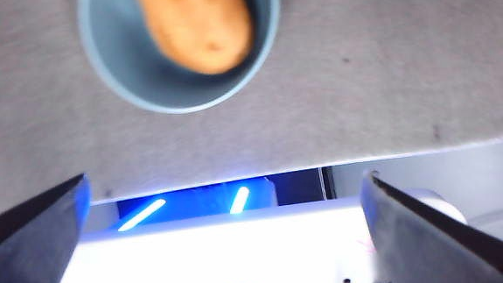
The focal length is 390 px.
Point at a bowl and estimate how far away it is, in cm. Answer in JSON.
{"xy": [118, 29], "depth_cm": 26.6}
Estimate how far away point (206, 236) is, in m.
0.303
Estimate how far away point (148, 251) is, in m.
0.313
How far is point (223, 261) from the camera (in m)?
0.303
